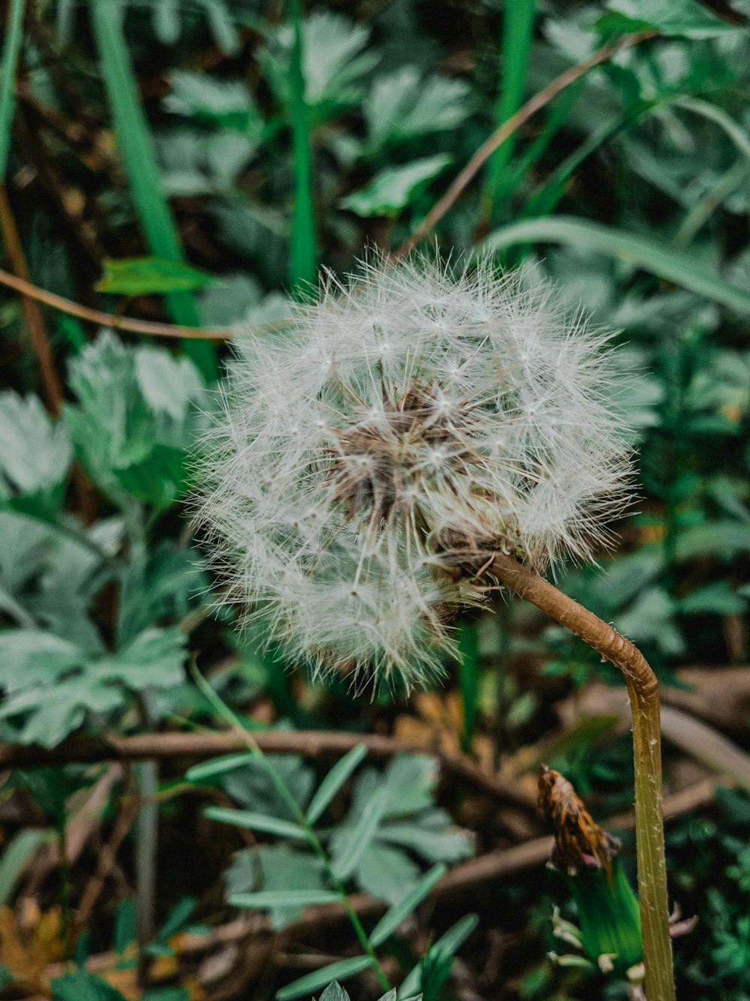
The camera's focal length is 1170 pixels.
### Can you estimate how wide the blade of grass at (468, 680) actually is?
0.3 centimeters

### I need to know which is nearer the camera, the blade of grass at (468, 680) or the green stalk at (299, 818).
A. the blade of grass B. the green stalk
B.

### For a two-finger grasp, how wide is the brown twig at (511, 129)?
0.2 centimeters

